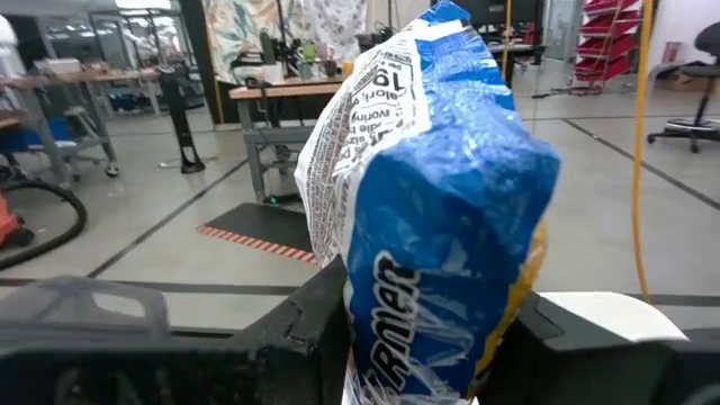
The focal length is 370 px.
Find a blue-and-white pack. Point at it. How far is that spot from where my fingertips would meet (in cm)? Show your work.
Where the fingertips would meet: pixel (396, 267), depth ≈ 10.9 cm
Blue-and-white pack: pixel (425, 174), depth ≈ 5.7 cm
Ahead = object depth - fingertip depth = 5.7 - 10.9 = -5.2 cm
Right of the fingertips ≈ -0.1 cm
Down from the fingertips ≈ -2.3 cm
Distance = sqrt(ahead^2 + right^2 + down^2) = sqrt((-5.2)^2 + (-0.1)^2 + (-2.3)^2) = 5.7 cm
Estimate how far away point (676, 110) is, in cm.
407.8
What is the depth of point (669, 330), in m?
0.233
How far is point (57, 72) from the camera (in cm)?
297.9
